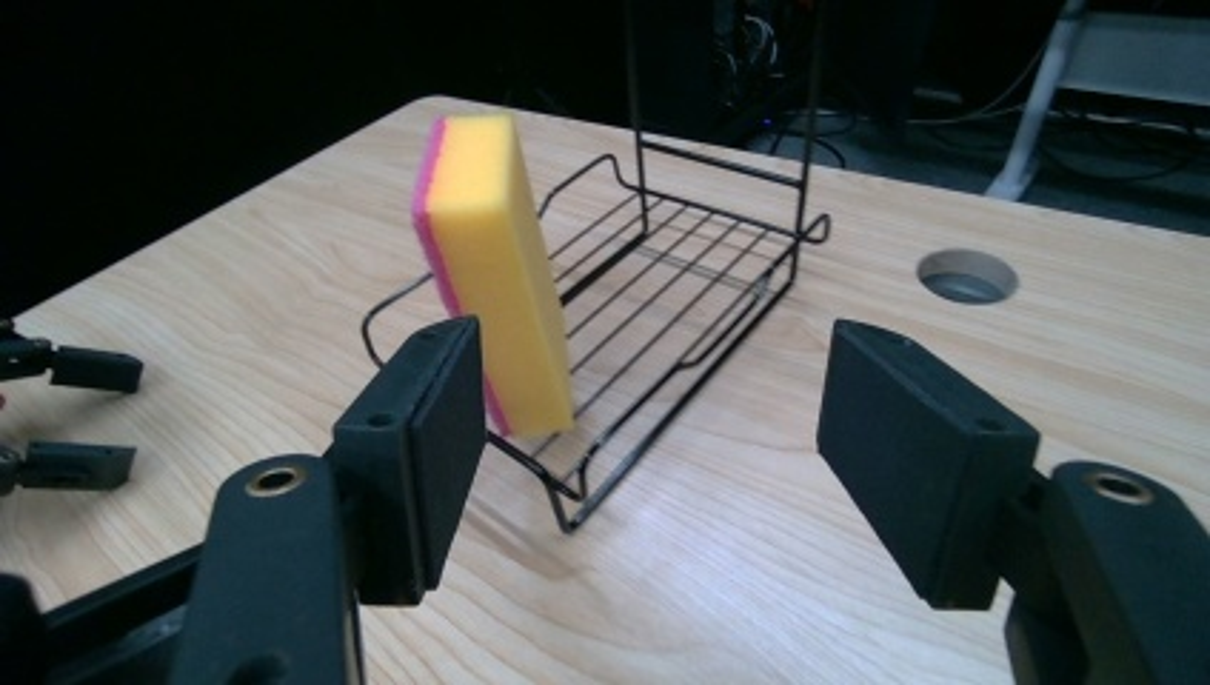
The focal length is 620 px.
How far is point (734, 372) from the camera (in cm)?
31.1
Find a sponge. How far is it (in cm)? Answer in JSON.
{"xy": [500, 272], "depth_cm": 19.5}
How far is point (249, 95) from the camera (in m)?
0.770
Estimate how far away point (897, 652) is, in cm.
20.8
